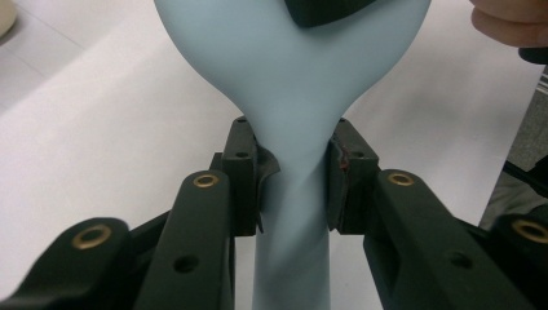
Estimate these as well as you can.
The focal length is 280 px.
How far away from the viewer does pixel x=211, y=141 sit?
172 millimeters
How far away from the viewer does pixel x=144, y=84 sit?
186 millimeters
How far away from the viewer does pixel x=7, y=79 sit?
186 millimeters
